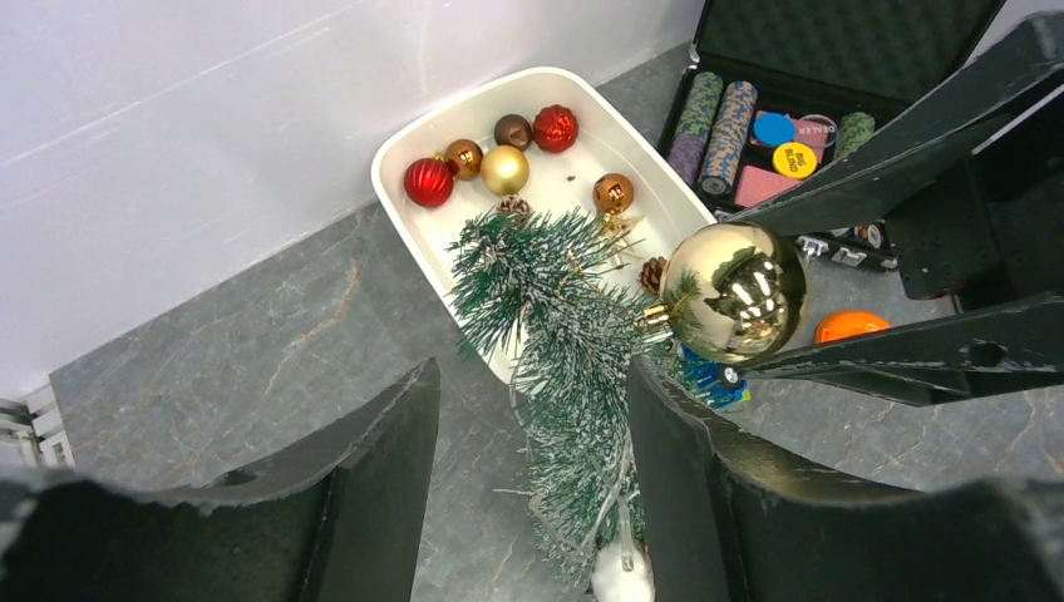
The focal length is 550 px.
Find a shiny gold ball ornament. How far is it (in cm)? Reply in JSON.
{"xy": [463, 156], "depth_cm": 63.9}
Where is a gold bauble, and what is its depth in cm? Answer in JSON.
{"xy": [503, 166], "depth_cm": 62.1}
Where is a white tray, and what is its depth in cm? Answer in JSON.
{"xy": [611, 149], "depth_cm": 64.6}
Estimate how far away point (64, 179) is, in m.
0.441
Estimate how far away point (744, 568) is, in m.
0.064
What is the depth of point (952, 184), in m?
0.201
